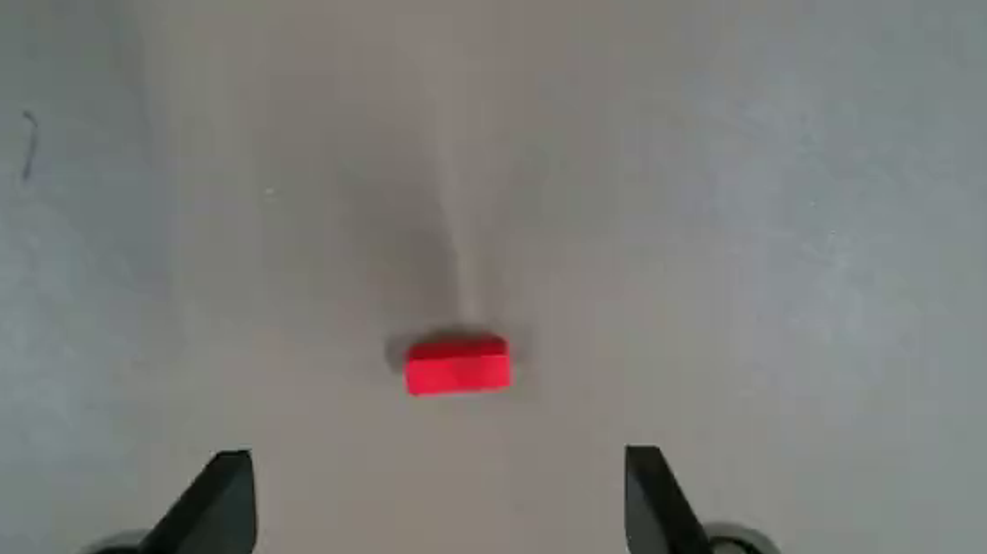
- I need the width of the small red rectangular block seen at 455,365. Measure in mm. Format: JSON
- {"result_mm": 16}
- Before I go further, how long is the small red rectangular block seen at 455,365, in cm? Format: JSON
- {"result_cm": 3}
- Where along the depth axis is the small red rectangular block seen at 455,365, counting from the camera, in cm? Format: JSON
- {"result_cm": 21}
